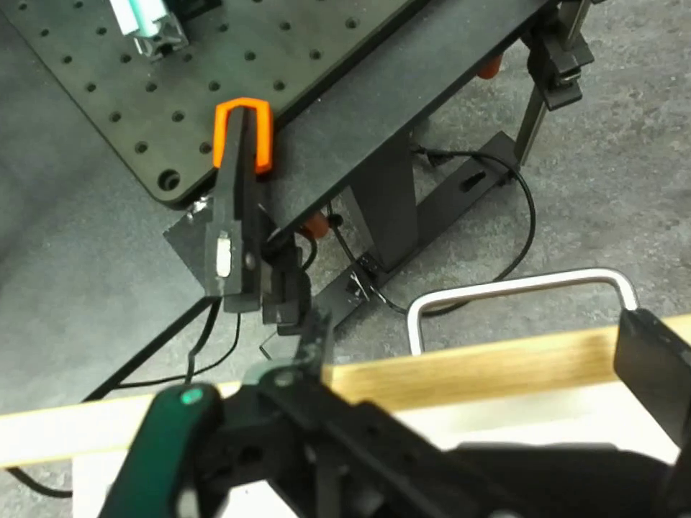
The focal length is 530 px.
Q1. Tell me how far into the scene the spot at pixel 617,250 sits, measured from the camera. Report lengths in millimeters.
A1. 980 millimetres

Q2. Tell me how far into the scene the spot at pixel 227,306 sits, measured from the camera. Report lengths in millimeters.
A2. 240 millimetres

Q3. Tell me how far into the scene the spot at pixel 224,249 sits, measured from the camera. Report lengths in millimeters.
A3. 228 millimetres

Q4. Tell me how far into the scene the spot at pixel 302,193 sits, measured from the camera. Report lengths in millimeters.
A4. 278 millimetres

